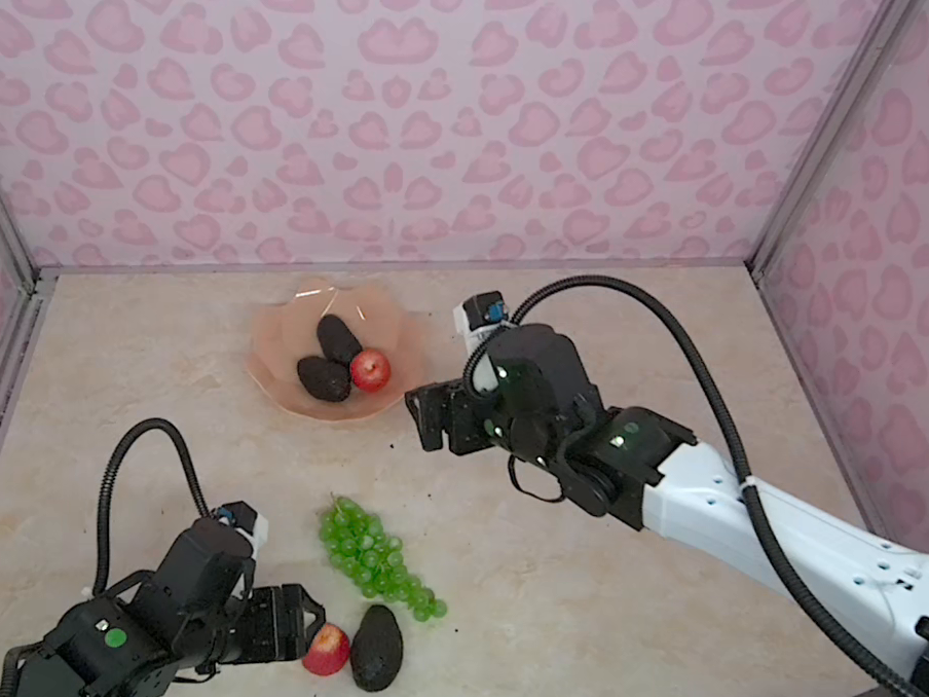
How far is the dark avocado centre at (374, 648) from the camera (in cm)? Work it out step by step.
Physical span ≈ 9.4 cm
Endpoints: (374, 602), (374, 694)
Apparent span = 694 - 602 = 92 px
Focal length ≈ 770 px
Depth = focal length * physical span / apparent span = 770 * 9.4 / 92 = 78.7 cm
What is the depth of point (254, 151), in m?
1.105
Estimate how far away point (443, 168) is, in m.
1.125
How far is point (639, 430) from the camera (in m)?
0.584
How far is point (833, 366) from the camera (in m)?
1.107
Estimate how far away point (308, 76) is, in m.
1.021
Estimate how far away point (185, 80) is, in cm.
102.0
